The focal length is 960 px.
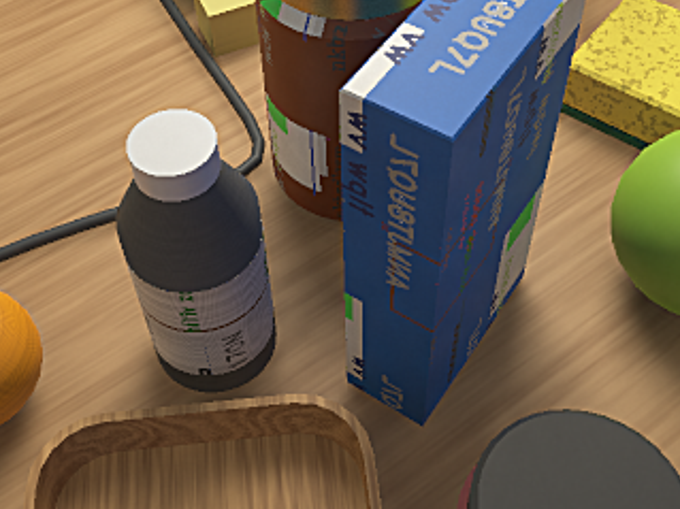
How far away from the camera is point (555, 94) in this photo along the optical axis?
32.8cm

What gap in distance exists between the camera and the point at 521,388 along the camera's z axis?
0.401 m

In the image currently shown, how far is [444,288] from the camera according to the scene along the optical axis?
31.8cm

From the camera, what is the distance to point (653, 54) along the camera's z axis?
0.466 metres

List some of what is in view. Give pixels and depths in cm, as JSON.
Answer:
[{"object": "cube", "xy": [227, 13], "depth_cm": 50.1}]

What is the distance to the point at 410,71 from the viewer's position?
269mm

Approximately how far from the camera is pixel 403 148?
26.8 cm
